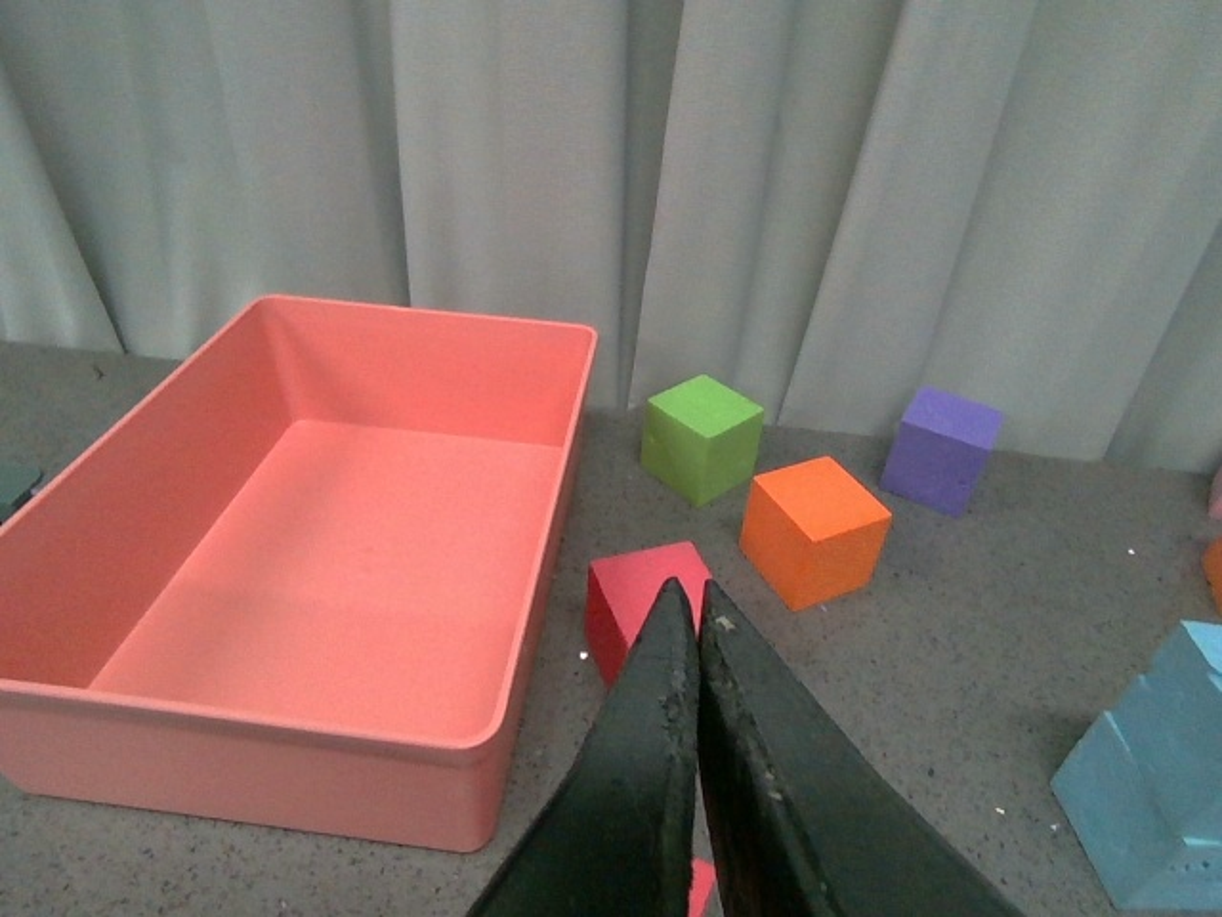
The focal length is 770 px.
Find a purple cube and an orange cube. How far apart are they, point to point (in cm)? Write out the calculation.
Purple cube: pixel (944, 449), depth ≈ 53.7 cm
Orange cube: pixel (816, 530), depth ≈ 44.0 cm
Offset in the image plane ≈ 12.7 cm
Depth offset = 53.7 − 44.0 = 9.7 cm
Total distance = √(offset in the image plane² + depth offset²) = √(12.7² + 9.7²) = 16.0 cm
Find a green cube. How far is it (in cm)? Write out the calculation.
Pixel: (703, 438)
Opposite edges: (671, 488), (728, 386)
Apparent span = √((728 − 671)² + (488 − 386)²) = 117 px
True span ≈ 8.6 cm
Depth = focal length × true span ÷ apparent span = 770 × 8.6 ÷ 117 = 56.6 cm
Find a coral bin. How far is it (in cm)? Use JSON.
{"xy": [459, 574], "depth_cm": 47.7}
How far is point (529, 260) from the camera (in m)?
0.587
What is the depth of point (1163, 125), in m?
0.476
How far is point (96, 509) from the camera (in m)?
0.393
